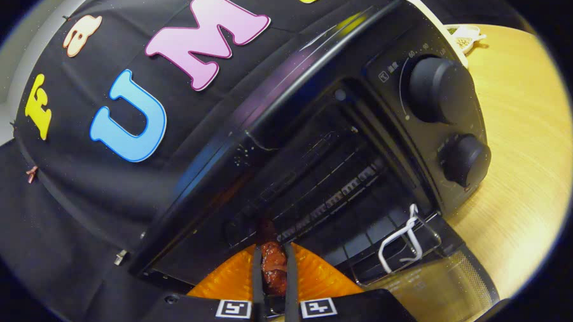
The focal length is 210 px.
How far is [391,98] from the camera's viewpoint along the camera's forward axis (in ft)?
0.237

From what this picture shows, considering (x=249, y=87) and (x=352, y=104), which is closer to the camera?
(x=352, y=104)

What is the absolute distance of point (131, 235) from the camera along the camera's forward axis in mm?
701

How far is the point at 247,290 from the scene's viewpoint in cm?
7.6

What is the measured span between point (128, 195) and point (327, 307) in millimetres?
874

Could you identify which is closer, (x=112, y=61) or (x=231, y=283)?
(x=231, y=283)

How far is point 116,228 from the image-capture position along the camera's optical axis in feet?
2.229

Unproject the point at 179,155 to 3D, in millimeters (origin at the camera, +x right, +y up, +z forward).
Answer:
(-357, 20, 633)

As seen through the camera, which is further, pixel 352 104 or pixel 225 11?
pixel 225 11

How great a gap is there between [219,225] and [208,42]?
597 mm

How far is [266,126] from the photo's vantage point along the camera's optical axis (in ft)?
0.235

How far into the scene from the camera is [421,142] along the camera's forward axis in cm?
8.5

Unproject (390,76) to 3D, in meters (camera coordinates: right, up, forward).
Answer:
(0.041, 0.037, 0.067)

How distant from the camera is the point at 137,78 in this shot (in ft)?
1.687

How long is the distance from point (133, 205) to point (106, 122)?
39.6cm

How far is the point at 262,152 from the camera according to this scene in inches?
3.01

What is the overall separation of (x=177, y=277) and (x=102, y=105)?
77.2 cm

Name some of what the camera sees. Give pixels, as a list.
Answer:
- black toaster oven (341, 133)
- white wire handle (401, 241)
- wire rack (322, 190)
- pale wooden tabletop (519, 152)
